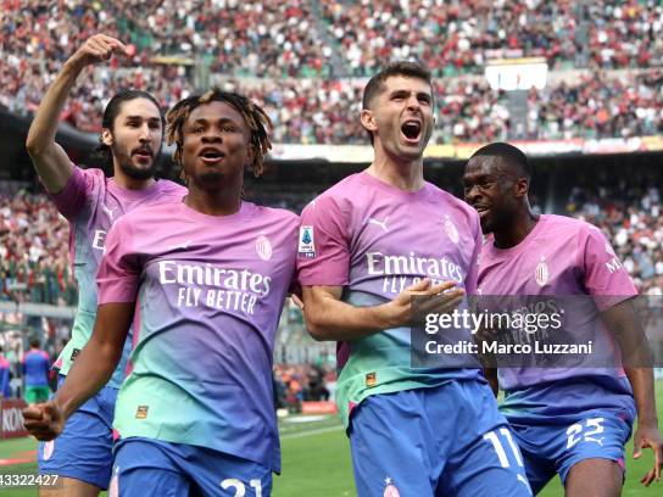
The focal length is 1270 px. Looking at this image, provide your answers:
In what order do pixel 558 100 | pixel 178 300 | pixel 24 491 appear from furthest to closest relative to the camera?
1. pixel 558 100
2. pixel 24 491
3. pixel 178 300

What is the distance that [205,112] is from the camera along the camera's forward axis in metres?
5.06

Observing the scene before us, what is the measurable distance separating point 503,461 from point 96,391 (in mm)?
1621

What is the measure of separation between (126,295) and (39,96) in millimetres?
32812

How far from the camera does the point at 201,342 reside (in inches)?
188

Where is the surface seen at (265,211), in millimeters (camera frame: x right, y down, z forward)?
(-272, -153, 5226)

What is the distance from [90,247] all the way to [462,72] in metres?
43.6

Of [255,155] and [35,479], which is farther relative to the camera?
[35,479]

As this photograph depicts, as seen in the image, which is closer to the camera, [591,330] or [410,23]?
[591,330]

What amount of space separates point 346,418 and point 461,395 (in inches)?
18.7

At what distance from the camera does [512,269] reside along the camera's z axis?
656cm

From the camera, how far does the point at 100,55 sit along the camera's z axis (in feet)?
18.2

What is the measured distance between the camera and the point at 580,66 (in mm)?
48817

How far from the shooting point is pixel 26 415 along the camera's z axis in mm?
4624

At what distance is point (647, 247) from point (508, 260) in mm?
36959

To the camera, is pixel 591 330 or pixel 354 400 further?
pixel 591 330

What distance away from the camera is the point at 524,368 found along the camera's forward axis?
6.42m

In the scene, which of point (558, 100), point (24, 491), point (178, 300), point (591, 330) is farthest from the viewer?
point (558, 100)

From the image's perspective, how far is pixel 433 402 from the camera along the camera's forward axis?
16.6ft

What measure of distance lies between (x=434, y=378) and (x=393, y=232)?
62 cm

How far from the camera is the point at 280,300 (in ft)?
16.6

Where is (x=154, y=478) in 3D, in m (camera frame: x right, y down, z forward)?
(-0.64, 0.82, 4.57)

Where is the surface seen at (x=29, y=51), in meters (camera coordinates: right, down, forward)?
(-9.11, -5.94, 38.53)
